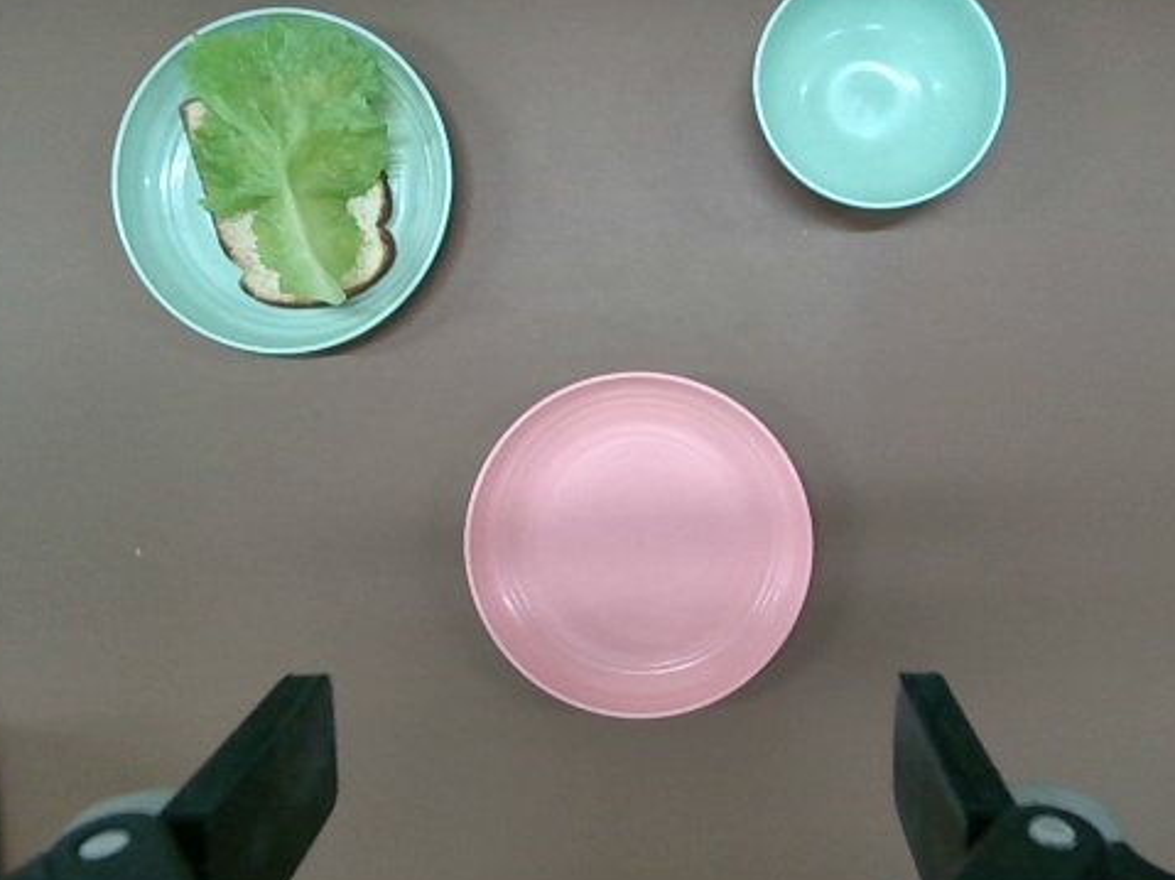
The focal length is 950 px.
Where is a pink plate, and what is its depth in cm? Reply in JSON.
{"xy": [639, 520], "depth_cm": 56.0}
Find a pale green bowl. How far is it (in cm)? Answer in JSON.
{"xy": [879, 74], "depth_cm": 55.2}
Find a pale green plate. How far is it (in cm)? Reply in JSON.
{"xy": [165, 226], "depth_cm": 55.6}
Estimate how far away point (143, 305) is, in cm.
57.1
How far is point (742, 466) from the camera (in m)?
0.554
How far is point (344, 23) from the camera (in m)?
0.545
